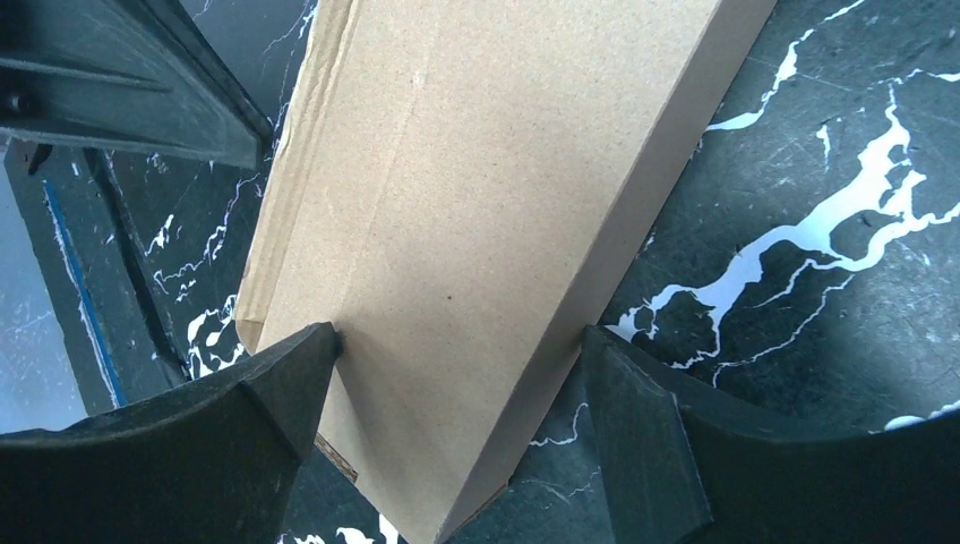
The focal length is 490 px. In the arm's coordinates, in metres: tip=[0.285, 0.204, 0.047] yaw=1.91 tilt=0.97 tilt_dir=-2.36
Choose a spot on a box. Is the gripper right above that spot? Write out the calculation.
Box: pixel (498, 119)
Going straight down, the gripper lands at: (455, 335)
Gap right in the picture: about 0.026 m
Gap up in the picture: about 0.056 m
Picture right, in the arm's axes = (cos(yaw), sin(yaw)) = (cos(1.91), sin(1.91)) = (-0.333, 0.943)
Picture up, in the arm's axes = (-sin(yaw), cos(yaw)) = (-0.943, -0.333)
Move = gap right * picture right + gap up * picture up = 0.026 * (-0.333, 0.943) + 0.056 * (-0.943, -0.333) = (-0.061, 0.006) m
Goal = tip + move = (0.285, 0.204) + (-0.061, 0.006) = (0.224, 0.210) m
Distance to move = sqrt((-0.061)^2 + 0.006^2) = 0.061 m
Lined up (within 0.02 m)? 0.061 >= 0.02, so no
